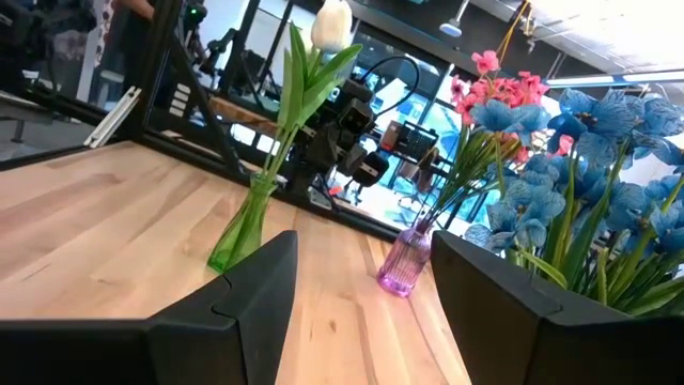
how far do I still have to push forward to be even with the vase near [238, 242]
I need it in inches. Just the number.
11.3
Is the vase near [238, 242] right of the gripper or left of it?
left
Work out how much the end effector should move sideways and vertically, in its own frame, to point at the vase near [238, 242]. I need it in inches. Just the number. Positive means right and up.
-5.4, -6.3
